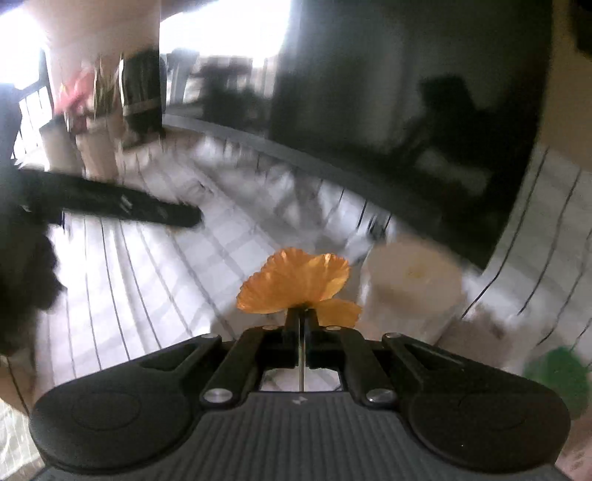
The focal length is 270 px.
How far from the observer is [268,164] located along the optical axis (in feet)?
1.42

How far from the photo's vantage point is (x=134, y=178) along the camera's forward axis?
43.7 centimetres

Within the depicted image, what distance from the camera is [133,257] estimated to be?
0.32 m

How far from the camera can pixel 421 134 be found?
0.603ft

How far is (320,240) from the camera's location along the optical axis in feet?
1.03

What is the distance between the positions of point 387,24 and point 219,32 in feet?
0.94

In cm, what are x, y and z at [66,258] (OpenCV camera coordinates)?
(-39.3, 1.7, 33.1)

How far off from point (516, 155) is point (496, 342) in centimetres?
15.0

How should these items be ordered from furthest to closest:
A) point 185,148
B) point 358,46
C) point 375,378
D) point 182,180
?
point 185,148
point 182,180
point 358,46
point 375,378

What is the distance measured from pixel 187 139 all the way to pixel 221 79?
1.056ft

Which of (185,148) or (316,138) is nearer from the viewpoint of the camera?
(316,138)

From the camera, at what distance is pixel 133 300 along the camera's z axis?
0.899 feet

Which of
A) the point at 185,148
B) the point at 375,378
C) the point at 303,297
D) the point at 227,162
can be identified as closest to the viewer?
the point at 375,378

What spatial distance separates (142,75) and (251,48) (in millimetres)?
479

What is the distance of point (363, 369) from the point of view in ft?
0.21

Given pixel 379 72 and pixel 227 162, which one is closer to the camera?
pixel 379 72

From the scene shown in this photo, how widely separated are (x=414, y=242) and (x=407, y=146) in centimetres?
7.8

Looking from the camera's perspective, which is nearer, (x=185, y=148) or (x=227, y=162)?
(x=227, y=162)

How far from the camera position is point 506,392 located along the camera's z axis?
0.05 m

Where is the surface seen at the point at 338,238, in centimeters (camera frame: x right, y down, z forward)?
(4.4, -1.2, 33.9)

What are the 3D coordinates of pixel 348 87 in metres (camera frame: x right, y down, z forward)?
(0.042, -0.144, 0.215)

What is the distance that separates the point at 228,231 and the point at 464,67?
0.27m

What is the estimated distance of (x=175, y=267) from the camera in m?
0.27
